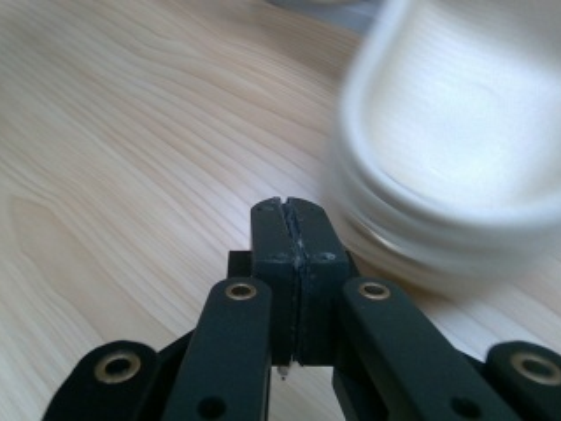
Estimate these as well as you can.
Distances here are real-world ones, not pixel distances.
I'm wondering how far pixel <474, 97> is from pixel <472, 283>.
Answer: Looks like 9.0 cm.
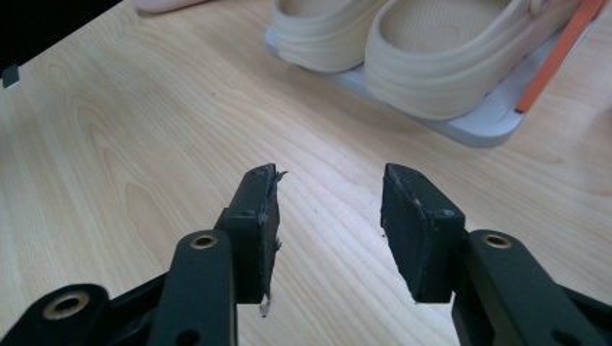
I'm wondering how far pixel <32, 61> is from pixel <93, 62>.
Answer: Looks like 11.5 cm.
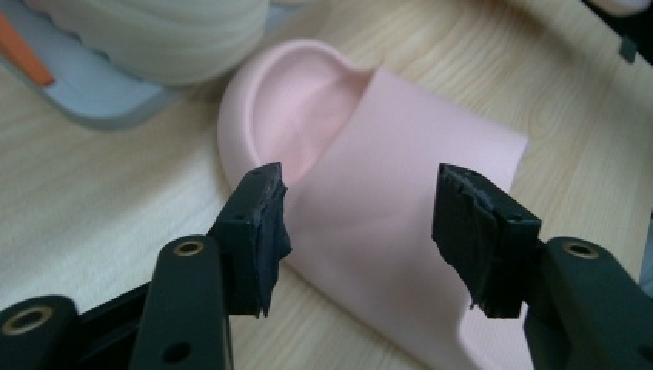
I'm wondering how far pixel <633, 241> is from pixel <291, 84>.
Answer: Looks like 30.0 cm.
